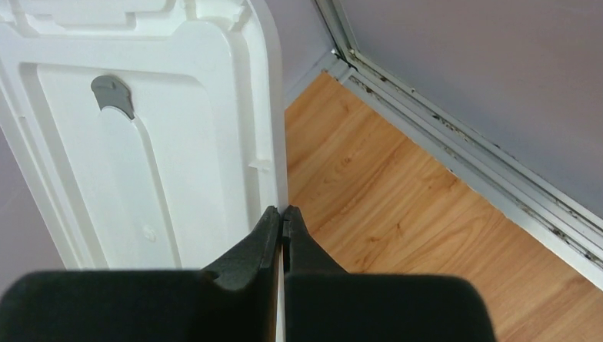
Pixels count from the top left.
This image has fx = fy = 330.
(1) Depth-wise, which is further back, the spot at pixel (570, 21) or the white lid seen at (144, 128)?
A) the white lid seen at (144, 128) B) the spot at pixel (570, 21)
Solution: B) the spot at pixel (570, 21)
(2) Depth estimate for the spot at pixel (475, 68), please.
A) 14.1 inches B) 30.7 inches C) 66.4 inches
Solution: A) 14.1 inches
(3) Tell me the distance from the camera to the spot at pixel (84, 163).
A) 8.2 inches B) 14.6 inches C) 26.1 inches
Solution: A) 8.2 inches
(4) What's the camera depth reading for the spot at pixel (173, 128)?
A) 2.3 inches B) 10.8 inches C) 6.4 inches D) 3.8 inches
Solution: C) 6.4 inches
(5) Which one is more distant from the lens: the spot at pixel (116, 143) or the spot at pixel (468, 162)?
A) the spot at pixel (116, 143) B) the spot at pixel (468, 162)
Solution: B) the spot at pixel (468, 162)
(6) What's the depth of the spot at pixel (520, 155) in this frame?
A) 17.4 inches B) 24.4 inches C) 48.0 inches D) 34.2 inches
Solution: A) 17.4 inches
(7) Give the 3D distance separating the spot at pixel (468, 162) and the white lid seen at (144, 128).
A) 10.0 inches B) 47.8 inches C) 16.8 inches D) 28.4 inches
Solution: C) 16.8 inches
